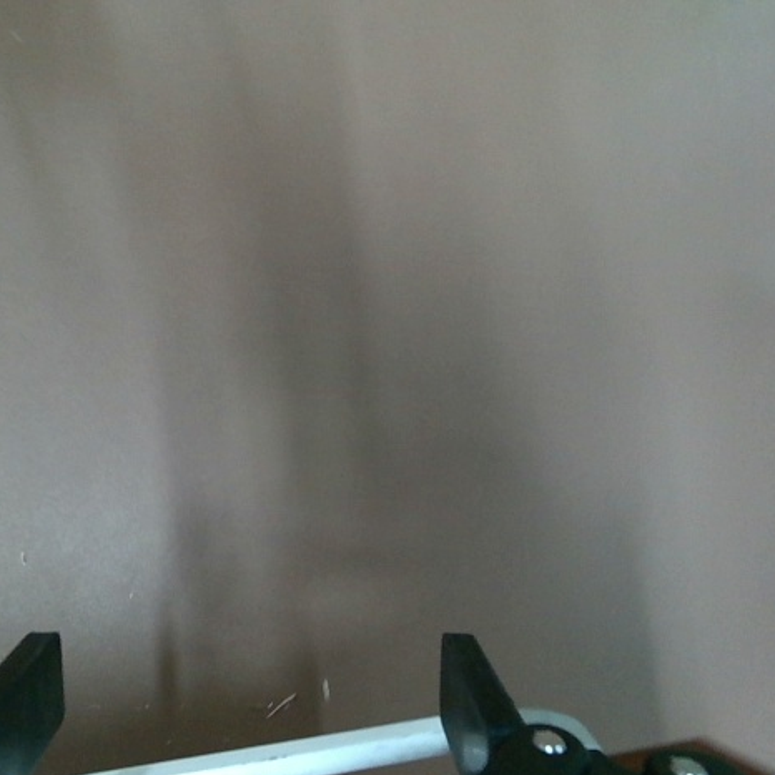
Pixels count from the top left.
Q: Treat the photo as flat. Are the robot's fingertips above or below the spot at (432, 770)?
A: Above.
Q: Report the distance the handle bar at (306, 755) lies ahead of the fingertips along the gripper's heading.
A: About 1.4 inches.
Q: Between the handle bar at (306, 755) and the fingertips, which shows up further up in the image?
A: The fingertips.
